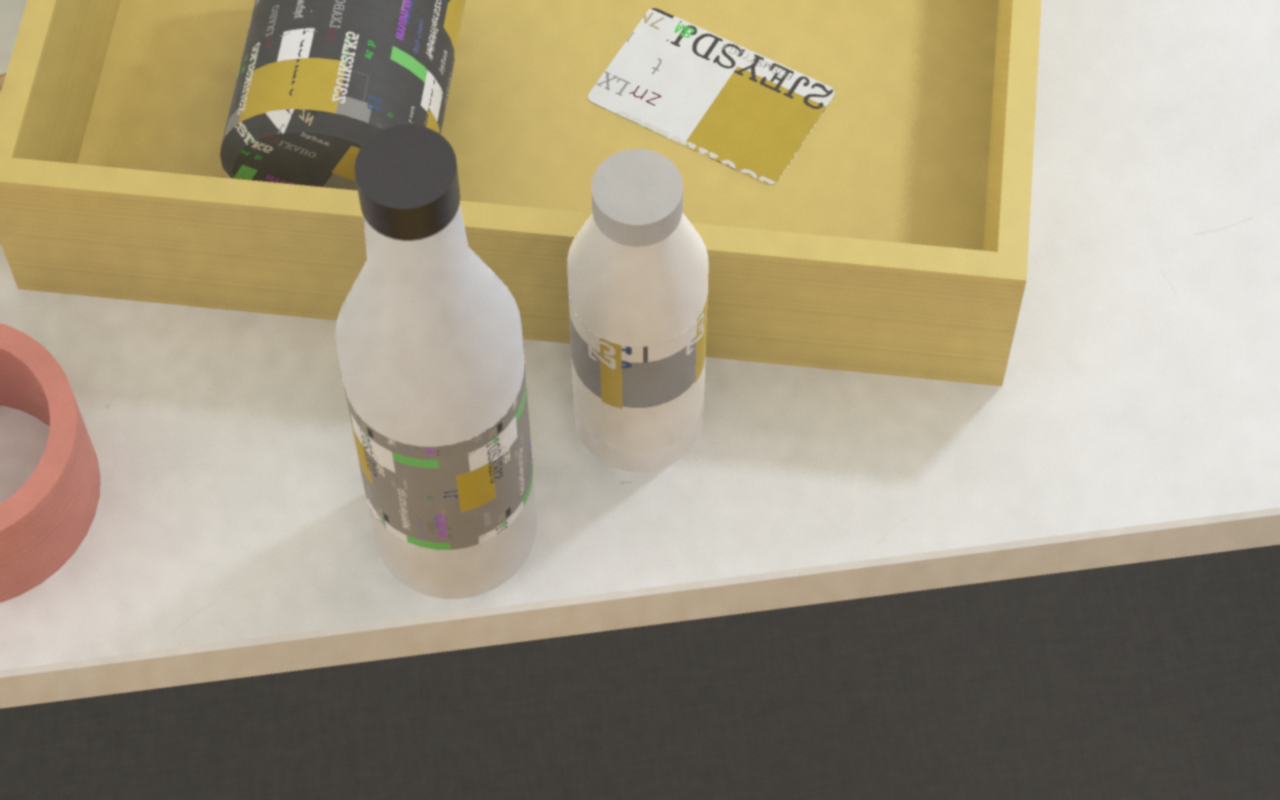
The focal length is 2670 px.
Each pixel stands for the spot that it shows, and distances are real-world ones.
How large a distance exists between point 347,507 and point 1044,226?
0.293 m

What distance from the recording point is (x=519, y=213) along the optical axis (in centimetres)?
95.9

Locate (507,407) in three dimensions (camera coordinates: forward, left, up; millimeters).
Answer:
(871, 43, -2)

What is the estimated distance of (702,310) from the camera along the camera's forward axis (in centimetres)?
92.0

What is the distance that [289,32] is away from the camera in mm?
994

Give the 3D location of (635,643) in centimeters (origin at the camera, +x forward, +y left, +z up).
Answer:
(198.8, 0.3, -18.1)

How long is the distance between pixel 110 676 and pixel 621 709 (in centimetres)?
102.0

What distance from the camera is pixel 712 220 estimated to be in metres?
1.044

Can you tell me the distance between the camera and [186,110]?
1070 mm

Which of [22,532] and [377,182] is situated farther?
[22,532]

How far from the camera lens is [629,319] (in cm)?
89.9

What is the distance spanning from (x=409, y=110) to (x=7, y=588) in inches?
8.96

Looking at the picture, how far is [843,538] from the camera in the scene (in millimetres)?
978

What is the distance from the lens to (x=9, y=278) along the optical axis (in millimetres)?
1035

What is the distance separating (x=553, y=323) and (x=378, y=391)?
172 mm

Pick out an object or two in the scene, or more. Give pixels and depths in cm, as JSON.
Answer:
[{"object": "card", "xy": [712, 96], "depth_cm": 107.2}]

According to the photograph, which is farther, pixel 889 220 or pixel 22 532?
pixel 889 220

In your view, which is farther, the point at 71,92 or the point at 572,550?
the point at 71,92
